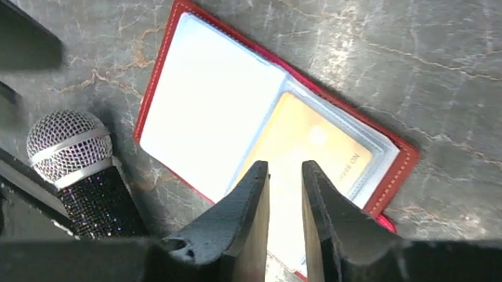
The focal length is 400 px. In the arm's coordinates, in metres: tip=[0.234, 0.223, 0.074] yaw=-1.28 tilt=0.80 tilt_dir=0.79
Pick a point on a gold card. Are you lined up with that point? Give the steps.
Gold card: at (300, 137)
Spot straight below the gripper: (336, 137)
Offset right in the image: about -0.019 m
Offset up in the image: about -0.002 m
Image right, in the arm's axes = (cos(yaw), sin(yaw)) = (cos(-1.28), sin(-1.28)) = (0.287, -0.958)
Image up, in the arm's axes = (-sin(yaw), cos(yaw)) = (0.958, 0.287)
Move = offset right * image right + offset up * image up = -0.019 * (0.287, -0.958) + (-0.002) * (0.958, 0.287) = (-0.007, 0.018) m
New position = tip + move = (0.234, 0.223) + (-0.007, 0.018) = (0.227, 0.241) m
Distance to move = sqrt((-0.007)^2 + 0.018^2) = 0.019 m
Lined up (within 0.02 m)? 0.019 < 0.02, so yes
